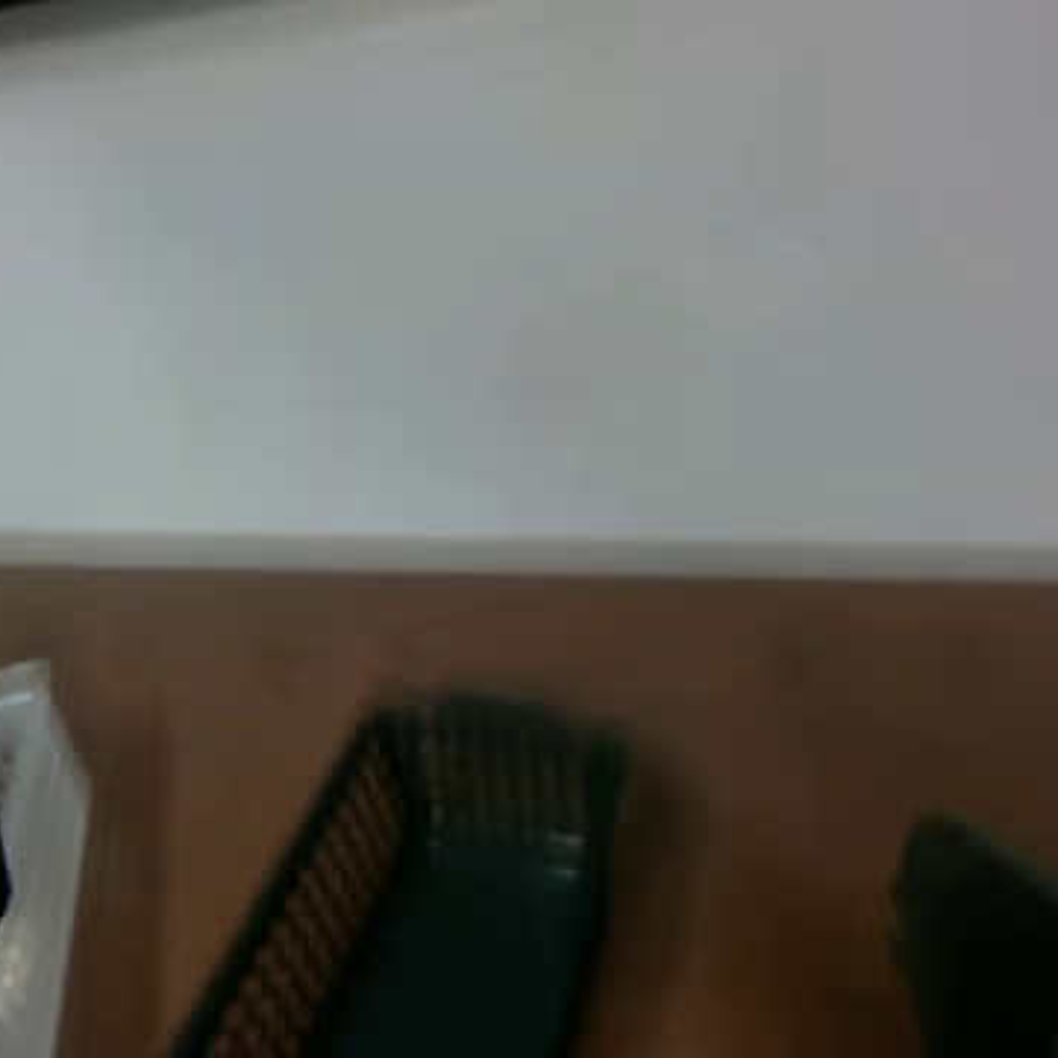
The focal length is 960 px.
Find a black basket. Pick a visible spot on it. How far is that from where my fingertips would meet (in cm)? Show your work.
Where the fingertips would meet: at (438, 875), depth ≈ 9.5 cm
Black basket: at (412, 944), depth ≈ 43.9 cm
Forward = object depth − fingertip depth = 43.9 − 9.5 = 34.4 cm
Right of the fingertips ≈ -1.3 cm
Down from the fingertips ≈ 15.9 cm
Straight-line distance = √(forward² + right² + down²) = √(34.4² + (-1.3)² + 15.9²) = 37.9 cm
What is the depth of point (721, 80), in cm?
44.7
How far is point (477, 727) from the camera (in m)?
0.44
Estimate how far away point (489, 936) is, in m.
0.43
